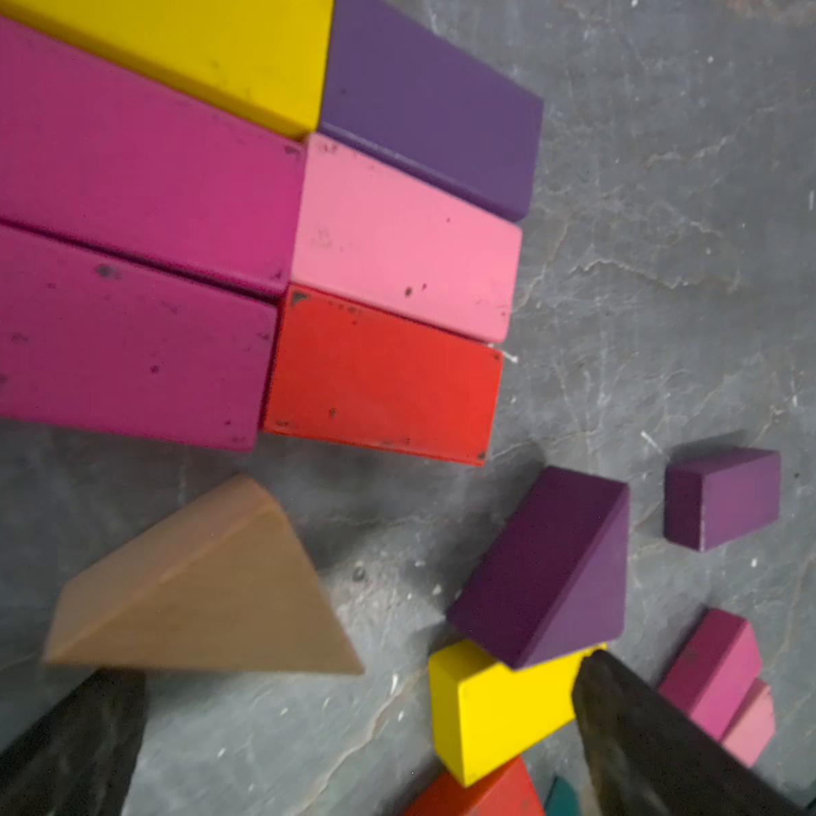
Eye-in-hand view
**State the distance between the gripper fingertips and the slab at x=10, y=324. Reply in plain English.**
Around 3.4 in to the slab at x=10, y=324.

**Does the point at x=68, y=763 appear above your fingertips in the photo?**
No.

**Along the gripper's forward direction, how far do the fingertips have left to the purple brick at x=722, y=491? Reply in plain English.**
That'd be 3.2 in.

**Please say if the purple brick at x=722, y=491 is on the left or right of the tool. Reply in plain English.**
Right, I think.

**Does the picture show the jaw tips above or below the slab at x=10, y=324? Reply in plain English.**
In the picture, the jaw tips are below the slab at x=10, y=324.

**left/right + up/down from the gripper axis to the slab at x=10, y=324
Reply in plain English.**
Go 2.2 in to the left and 2.6 in up.

